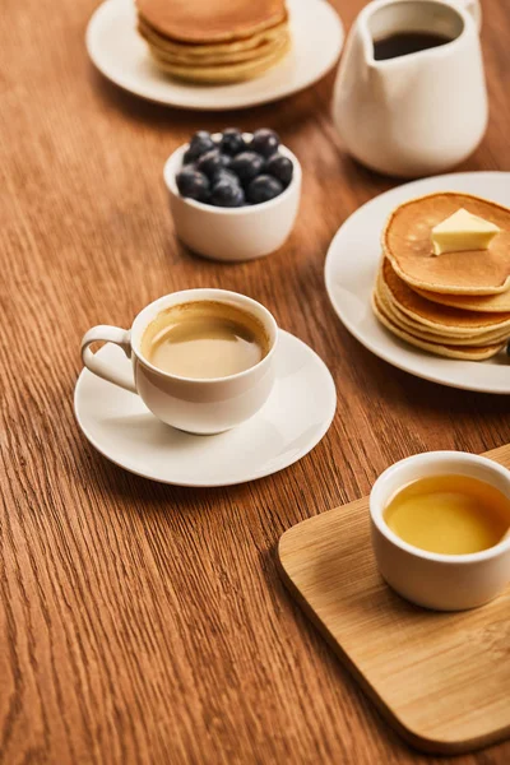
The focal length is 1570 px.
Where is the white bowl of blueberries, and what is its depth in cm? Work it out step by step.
Pixel: (233, 193)
Edge pixels: (168, 193), (300, 194)
Apparent span = sqrt((300 - 168)**2 + (194 - 193)**2) = 132 px
Actual span ~ 8.3 cm
Depth = focal length * actual span / apparent span = 1570 * 8.3 / 132 = 98.7 cm
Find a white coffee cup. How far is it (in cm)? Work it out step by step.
Pixel: (186, 392)
Edge pixels: (82, 348), (270, 386)
Apparent span = sqrt((270 - 82)**2 + (386 - 348)**2) = 192 px
Actual span ~ 10.3 cm
Depth = focal length * actual span / apparent span = 1570 * 10.3 / 192 = 84.2 cm
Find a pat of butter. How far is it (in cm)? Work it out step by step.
Pixel: (463, 233)
Edge pixels: (432, 239), (499, 228)
Apparent span = sqrt((499 - 432)**2 + (239 - 228)**2) = 68 px
Actual span ~ 3.9 cm
Depth = focal length * actual span / apparent span = 1570 * 3.9 / 68 = 90.0 cm
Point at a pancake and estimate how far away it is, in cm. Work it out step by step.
Pixel: (208, 47)
Edge pixels: (147, 41), (286, 29)
Apparent span = sqrt((286 - 147)**2 + (41 - 29)**2) = 140 px
Actual span ~ 9.9 cm
Depth = focal length * actual span / apparent span = 1570 * 9.9 / 140 = 111.0 cm
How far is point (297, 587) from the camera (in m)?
0.793
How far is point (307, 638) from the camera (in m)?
0.785
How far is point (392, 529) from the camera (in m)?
0.778
